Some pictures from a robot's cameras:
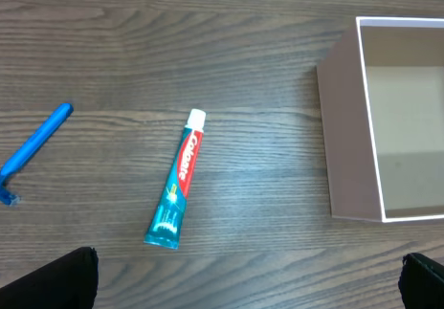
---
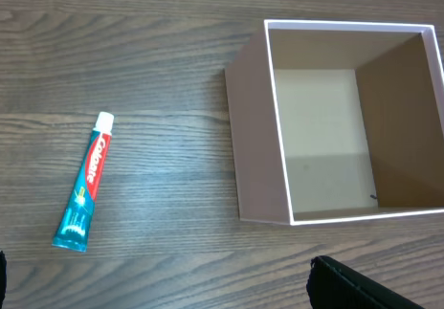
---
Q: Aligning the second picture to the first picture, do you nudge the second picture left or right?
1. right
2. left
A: 1
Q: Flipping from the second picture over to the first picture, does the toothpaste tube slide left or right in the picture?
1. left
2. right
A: 2
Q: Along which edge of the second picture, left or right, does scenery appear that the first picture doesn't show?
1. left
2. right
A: 2
